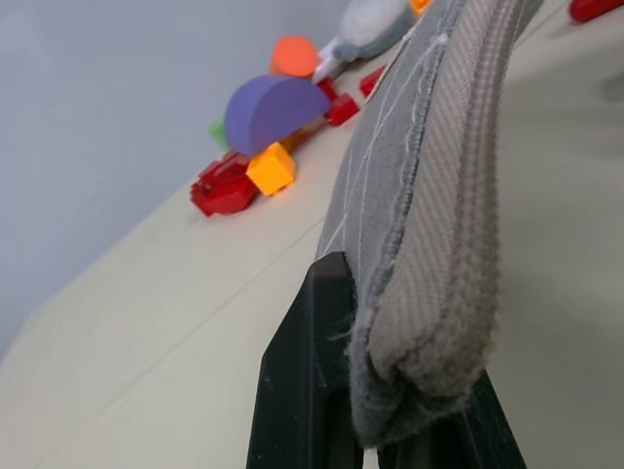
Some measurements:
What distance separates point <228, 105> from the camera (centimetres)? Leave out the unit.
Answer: 41.0
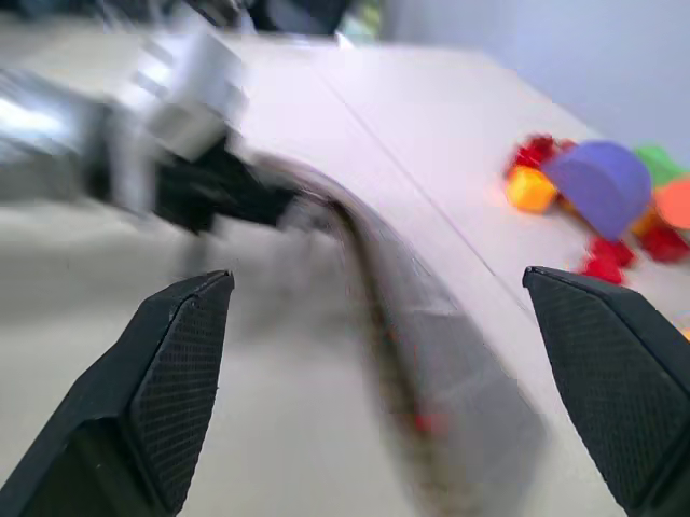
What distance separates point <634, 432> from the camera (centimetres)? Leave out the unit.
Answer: 6.5
